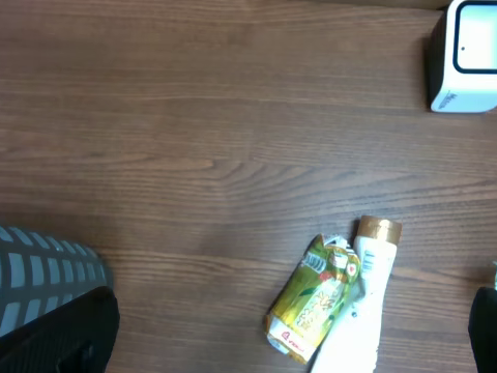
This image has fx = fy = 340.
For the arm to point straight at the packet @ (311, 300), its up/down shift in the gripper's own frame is 0.197 metres down.
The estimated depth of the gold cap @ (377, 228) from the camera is 0.377 metres.
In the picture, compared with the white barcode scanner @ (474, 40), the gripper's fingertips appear lower.
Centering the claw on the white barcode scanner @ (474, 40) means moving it 0.222 metres right and 0.055 metres up.
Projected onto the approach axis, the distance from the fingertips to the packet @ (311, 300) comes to 0.202 metres.
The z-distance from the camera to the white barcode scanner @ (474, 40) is 0.398 metres.
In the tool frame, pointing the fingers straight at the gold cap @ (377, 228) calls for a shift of 0.099 metres right and 0.134 metres down.
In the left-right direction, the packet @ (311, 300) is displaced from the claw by 0.024 metres right.
